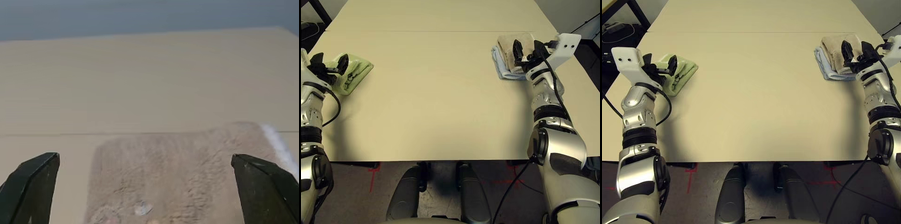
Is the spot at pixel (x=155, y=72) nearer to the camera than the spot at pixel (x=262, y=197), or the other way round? The closer one is the spot at pixel (x=262, y=197).
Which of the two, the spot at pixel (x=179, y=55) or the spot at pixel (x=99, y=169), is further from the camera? The spot at pixel (x=179, y=55), it's more distant.
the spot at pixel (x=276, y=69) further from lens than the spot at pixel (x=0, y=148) yes
